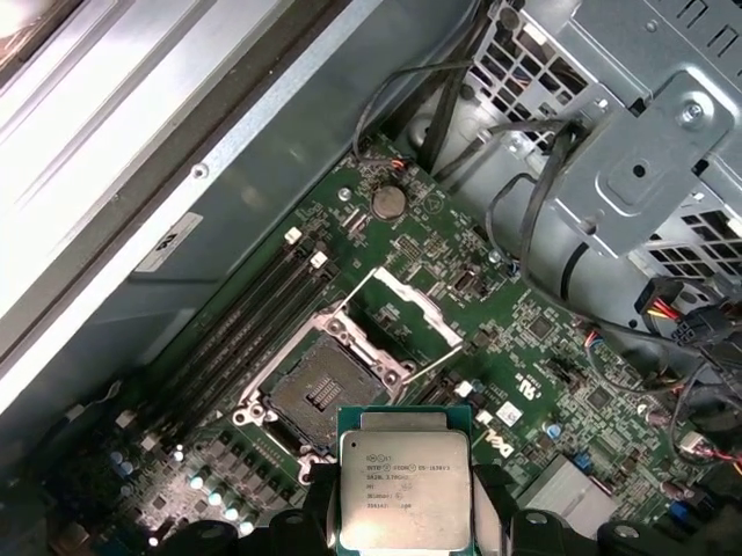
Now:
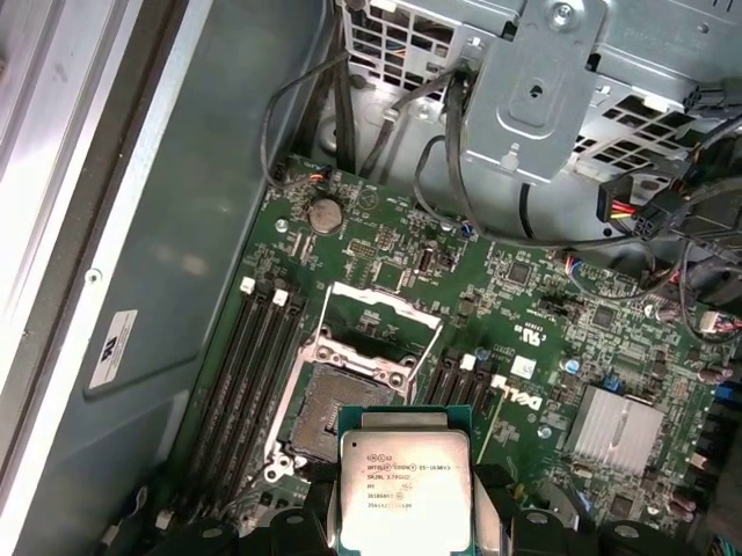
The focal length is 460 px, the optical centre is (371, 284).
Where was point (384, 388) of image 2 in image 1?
[376, 381]
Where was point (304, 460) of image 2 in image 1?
[275, 417]
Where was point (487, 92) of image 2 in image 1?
[596, 153]
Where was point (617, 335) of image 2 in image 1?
[604, 419]
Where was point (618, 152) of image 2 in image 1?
[676, 256]
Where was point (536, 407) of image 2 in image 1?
[505, 454]
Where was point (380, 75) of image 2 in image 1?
[491, 96]
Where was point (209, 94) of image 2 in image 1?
[353, 49]
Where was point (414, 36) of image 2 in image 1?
[545, 74]
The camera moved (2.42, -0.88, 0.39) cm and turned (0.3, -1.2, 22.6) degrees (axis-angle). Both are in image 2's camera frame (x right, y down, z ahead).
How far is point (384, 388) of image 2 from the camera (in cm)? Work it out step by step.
Same point in image 1: (376, 381)
Lens distortion: small
Without the rotation = (376, 381) rotated by (-0.3, 1.2, -22.6) degrees = (423, 372)
Parallax in x = 423 - 384 = 39 px
Pixels from centre = 423 - 371 = 52 px
Depth = (focal length * move right - pixels from centre * move ahead) / parallax = (460 * 2.42 - 52 * 0.39) / 39 = (1113.2 - 20.28) / 39 = 1092.92 / 39 = 28.0 cm
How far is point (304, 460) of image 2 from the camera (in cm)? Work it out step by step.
Same point in image 1: (275, 417)
Lens distortion: small
Without the rotation = (275, 417) rotated by (-0.3, 1.2, -22.6) degrees = (343, 444)
Parallax in x = 343 - 304 = 39 px
Pixels from centre = 343 - 371 = -28 px
Depth = (focal length * move right - pixels from centre * move ahead) / parallax = (460 * 2.42 - (-28) * 0.39) / 39 = (1113.2 - (-10.92)) / 39 = 1124.12 / 39 = 28.8 cm
